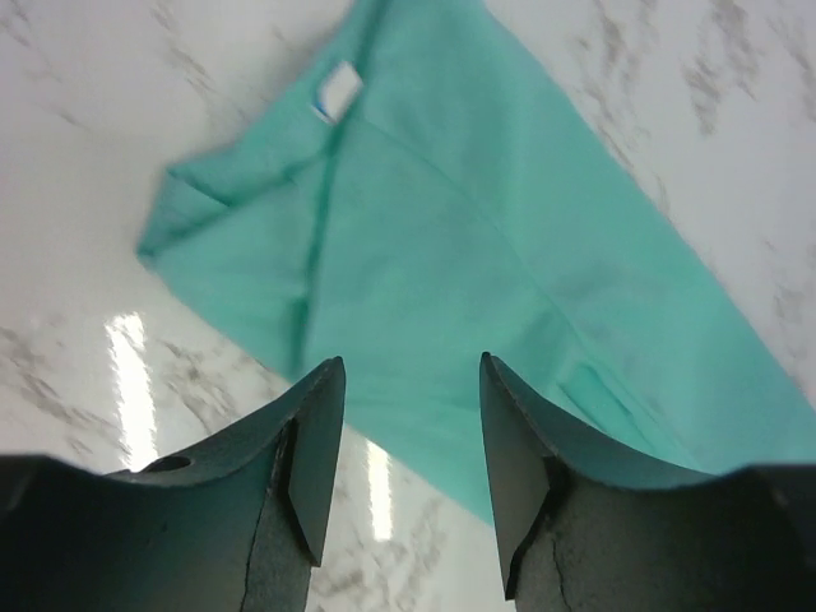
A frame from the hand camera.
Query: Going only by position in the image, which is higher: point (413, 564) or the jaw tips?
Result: The jaw tips
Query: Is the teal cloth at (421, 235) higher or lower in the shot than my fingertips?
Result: Higher
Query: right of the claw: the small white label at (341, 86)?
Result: No
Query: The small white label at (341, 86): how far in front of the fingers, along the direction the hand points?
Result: 0.157 m
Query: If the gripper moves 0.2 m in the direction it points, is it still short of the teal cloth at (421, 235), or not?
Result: No
